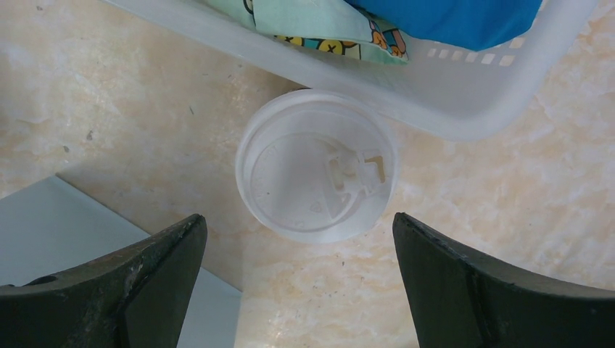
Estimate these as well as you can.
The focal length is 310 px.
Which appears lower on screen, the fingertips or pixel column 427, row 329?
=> pixel column 427, row 329
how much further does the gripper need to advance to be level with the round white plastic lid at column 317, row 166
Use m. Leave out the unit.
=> 0.027
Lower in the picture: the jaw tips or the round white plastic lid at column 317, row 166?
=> the jaw tips
